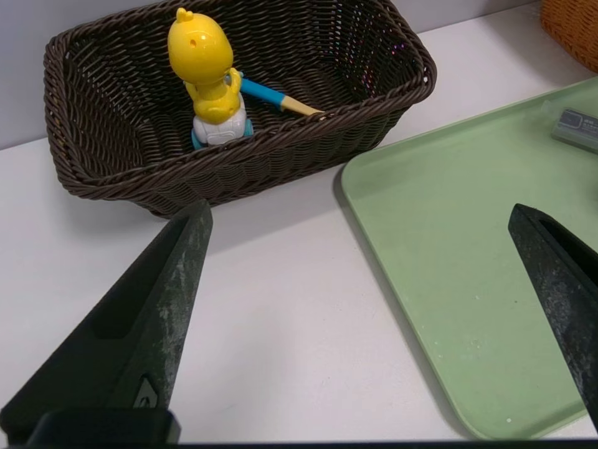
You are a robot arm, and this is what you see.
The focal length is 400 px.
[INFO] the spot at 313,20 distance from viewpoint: 429 mm.
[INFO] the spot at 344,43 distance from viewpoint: 429 mm.
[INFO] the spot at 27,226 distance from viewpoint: 403 mm.
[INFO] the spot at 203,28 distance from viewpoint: 321 mm.
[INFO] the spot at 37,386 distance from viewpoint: 65 mm.
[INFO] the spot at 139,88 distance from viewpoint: 424 mm.
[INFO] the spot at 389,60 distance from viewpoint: 363 mm.
